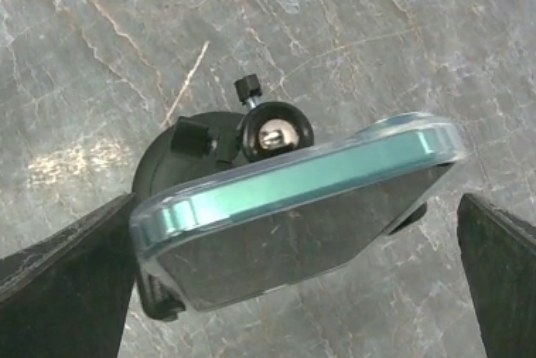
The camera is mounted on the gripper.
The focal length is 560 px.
[request] How far to the side of the end effector does the phone lie?
[reply] right by 1.0 cm
[request] Range to the phone?
[reply] 12.2 cm
